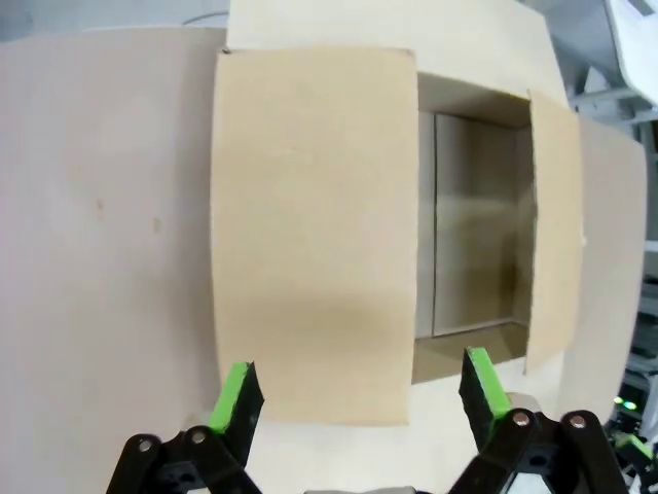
Operator: Along the viewing direction, how far away is the spot at pixel <381, 325>, in centimeters? Format: JSON
Robot: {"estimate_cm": 22.5}
Operator: If I'm looking through this camera, how far away is the spot at pixel <64, 149>, in centimeters? Format: JSON
Robot: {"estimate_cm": 26.8}
Operator: distance camera the spot at pixel <625, 328>
[centimeters] Format: JSON
Robot: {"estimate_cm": 56.5}
Operator: From the camera's point of view, is the spot at pixel <284, 30> or the spot at pixel <206, 367> farther away? Format: JSON
Robot: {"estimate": "spot at pixel <206, 367>"}
Operator: Give the depth of the spot at pixel <172, 162> relative to the camera. [centimeters] Format: JSON
Robot: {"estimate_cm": 30.2}
Operator: From where this photo was taken, how far away is the spot at pixel <102, 278>, in centimeters? Format: JSON
Robot: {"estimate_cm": 29.2}
